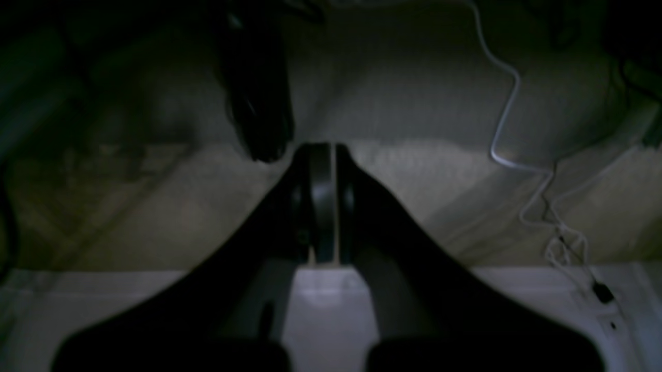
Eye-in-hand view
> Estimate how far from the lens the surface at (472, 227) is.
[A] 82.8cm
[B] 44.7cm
[A] 82.8cm
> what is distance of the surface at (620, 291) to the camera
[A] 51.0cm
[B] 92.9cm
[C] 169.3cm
[B] 92.9cm
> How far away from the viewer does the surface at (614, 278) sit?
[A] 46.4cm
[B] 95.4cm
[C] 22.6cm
[B] 95.4cm
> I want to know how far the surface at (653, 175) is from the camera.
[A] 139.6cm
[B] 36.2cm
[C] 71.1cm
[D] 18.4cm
[C] 71.1cm
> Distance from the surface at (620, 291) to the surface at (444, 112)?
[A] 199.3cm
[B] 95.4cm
[B] 95.4cm
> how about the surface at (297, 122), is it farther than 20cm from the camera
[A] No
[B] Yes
[B] Yes
